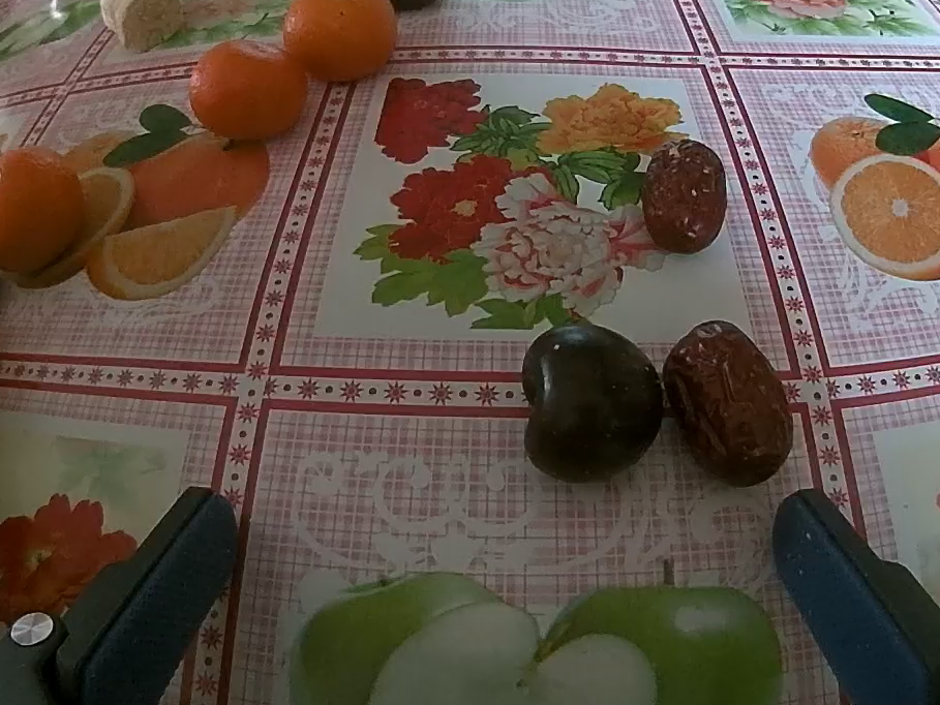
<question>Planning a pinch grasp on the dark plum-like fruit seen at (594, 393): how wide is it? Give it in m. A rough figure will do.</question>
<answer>0.02 m</answer>
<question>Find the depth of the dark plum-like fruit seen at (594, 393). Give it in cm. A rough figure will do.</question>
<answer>11 cm</answer>
